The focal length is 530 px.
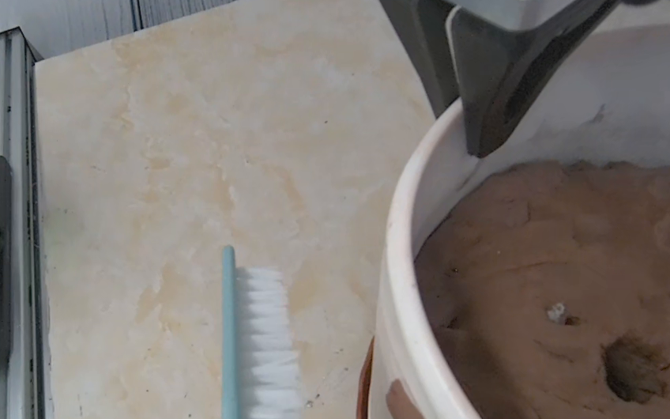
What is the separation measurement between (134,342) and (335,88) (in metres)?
0.268

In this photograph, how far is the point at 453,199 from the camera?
236 mm

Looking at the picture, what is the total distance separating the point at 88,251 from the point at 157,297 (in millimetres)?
73

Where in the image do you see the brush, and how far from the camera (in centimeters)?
[269,384], 11.1 centimeters

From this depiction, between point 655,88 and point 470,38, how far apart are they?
105 mm

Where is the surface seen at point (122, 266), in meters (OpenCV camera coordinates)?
(-0.157, 0.040, 0.367)

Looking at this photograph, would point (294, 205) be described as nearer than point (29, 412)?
No

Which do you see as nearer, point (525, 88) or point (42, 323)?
point (525, 88)

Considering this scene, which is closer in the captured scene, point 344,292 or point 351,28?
point 344,292

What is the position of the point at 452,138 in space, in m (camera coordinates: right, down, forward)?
(0.038, -0.022, 0.203)

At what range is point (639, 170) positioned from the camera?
25.7 centimetres

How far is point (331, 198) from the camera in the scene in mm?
406

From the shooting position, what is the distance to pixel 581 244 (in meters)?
0.230

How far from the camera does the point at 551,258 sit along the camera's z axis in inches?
8.90

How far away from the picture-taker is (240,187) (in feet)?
1.356

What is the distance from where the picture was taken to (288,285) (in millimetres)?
359

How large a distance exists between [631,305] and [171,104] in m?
0.387

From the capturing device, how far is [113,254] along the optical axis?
14.72 inches
